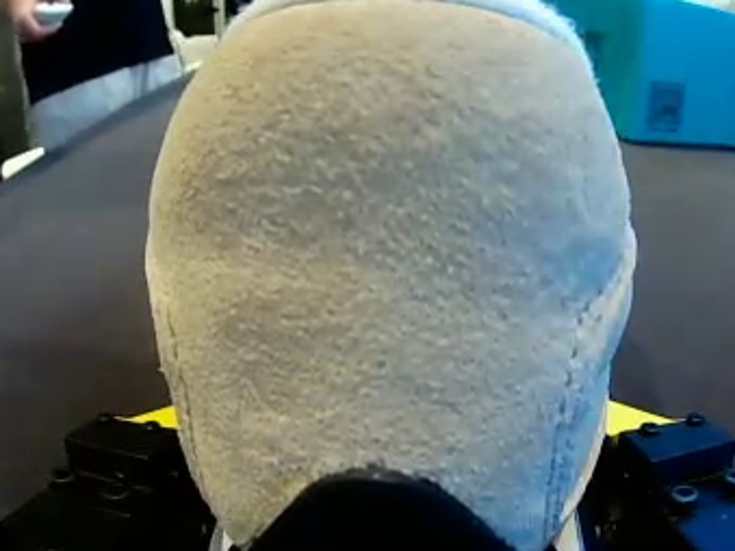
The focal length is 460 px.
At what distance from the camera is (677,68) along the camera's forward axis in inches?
12.03

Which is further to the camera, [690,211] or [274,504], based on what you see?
[690,211]

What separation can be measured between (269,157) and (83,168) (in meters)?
0.424

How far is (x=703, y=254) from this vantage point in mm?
203

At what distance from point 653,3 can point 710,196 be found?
17.3 cm

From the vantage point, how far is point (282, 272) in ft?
0.186

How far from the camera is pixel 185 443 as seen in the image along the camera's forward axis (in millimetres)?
70

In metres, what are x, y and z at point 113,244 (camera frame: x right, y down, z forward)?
(-0.156, -0.016, 0.249)

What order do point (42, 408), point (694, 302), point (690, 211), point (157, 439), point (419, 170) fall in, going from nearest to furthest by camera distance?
1. point (419, 170)
2. point (157, 439)
3. point (42, 408)
4. point (694, 302)
5. point (690, 211)

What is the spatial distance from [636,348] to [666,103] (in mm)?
298

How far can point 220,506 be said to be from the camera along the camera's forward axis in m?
0.067

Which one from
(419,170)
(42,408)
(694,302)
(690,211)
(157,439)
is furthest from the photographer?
(690,211)

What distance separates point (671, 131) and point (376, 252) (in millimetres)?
420

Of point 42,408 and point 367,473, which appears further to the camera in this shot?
point 42,408

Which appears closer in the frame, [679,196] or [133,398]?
[133,398]

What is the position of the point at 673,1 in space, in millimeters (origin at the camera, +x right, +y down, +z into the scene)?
(258, -228, 270)

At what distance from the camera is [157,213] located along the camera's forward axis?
65 millimetres

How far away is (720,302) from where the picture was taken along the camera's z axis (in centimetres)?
16.9

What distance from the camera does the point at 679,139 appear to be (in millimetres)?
345

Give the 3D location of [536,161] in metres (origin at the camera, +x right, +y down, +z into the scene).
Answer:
(0.021, -0.014, 0.053)

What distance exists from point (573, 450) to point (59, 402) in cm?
17.8

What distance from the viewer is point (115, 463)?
69 mm
